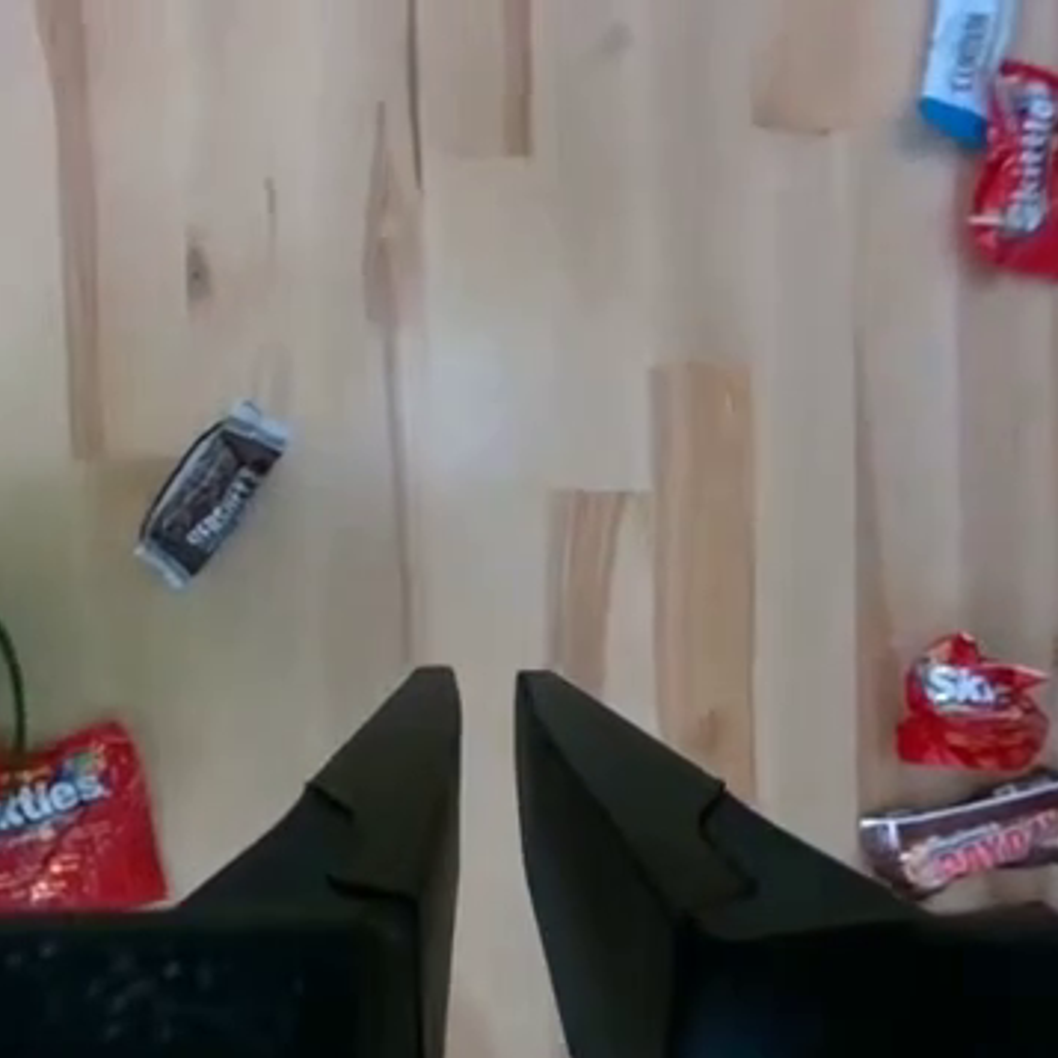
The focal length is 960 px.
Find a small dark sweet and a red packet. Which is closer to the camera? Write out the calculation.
Small dark sweet: pixel (194, 517), depth ≈ 33.7 cm
Red packet: pixel (1035, 220), depth ≈ 37.8 cm
Comparison: 33.7 < 37.8
Closer to the camera: small dark sweet
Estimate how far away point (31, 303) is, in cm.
34.2
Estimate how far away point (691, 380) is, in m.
0.38
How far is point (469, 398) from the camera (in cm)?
36.4
